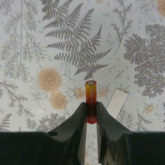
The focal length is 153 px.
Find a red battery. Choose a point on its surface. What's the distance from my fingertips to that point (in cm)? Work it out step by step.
Where the fingertips would meet: pixel (91, 105), depth ≈ 14.9 cm
Red battery: pixel (91, 100), depth ≈ 13.7 cm
Ahead = object depth - fingertip depth = 13.7 - 14.9 = -1.2 cm
Right of the fingertips ≈ 0.0 cm
Down from the fingertips ≈ -0.5 cm
Straight-line distance = √(ahead² + right² + down²) = √((-1.2)² + 0.0² + (-0.5)²) = 1.3 cm
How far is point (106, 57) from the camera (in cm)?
26.7
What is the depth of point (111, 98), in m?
0.279
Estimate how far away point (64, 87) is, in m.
0.269
